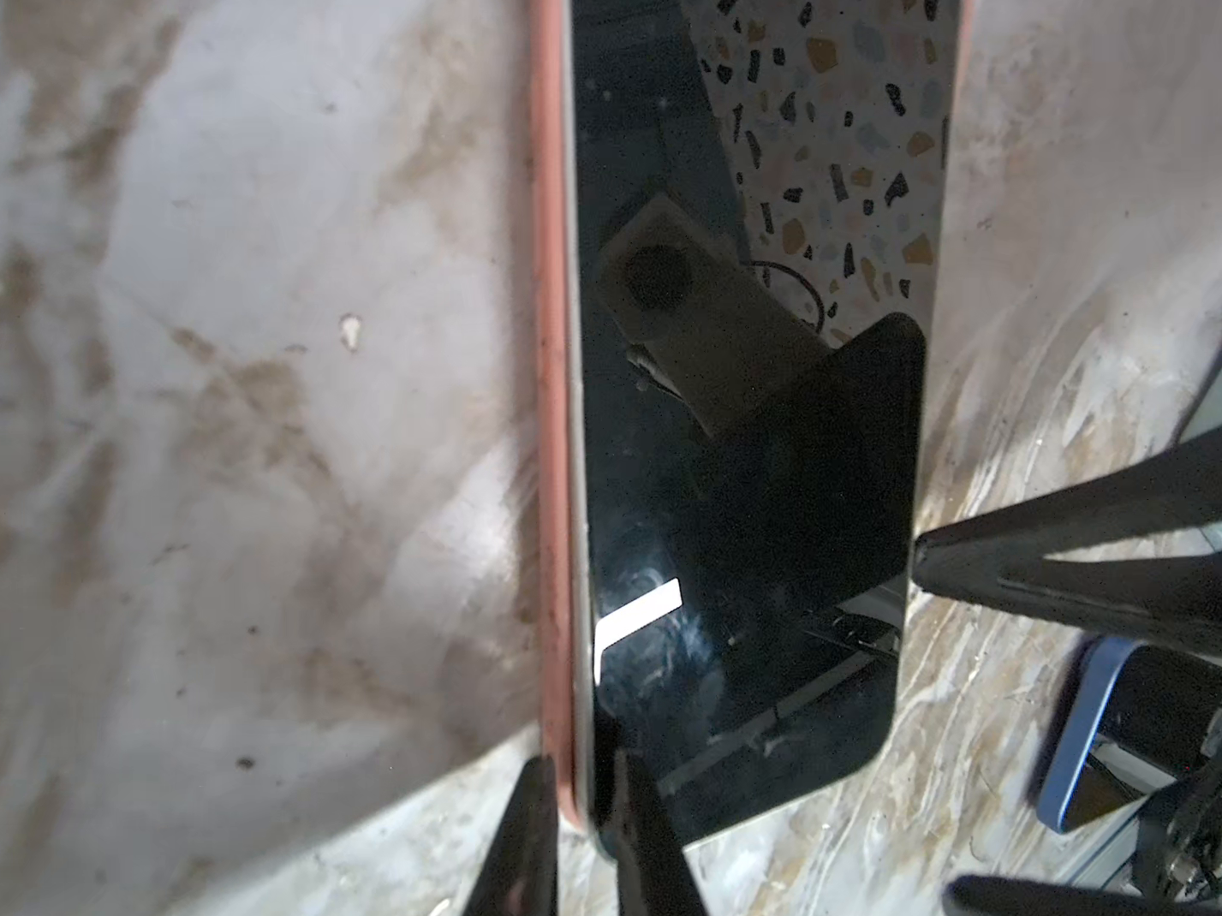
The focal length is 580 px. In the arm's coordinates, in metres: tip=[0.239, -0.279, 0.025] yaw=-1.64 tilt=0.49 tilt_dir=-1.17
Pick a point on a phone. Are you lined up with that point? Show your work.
Phone: at (749, 58)
Where the gripper would land: (577, 790)
Offset right in the picture ≈ 0.031 m
Offset up in the picture ≈ 0.106 m
Picture right, in the arm's axes = (cos(yaw), sin(yaw)) = (cos(-1.64), sin(-1.64)) = (-0.069, -0.998)
Picture up, in the arm's axes = (-sin(yaw), cos(yaw)) = (0.998, -0.069)
Move = offset right · picture right + offset up · picture up = 0.031 · (-0.069, -0.998) + 0.106 · (0.998, -0.069) = (0.104, -0.038) m
New position = tip + move = (0.239, -0.279) + (0.104, -0.038) = (0.343, -0.317) m
Length of the move = √(0.104² + (-0.038)²) = 0.111 m
Lined up (within 0.02 m)? 0.111 ≥ 0.02, so no
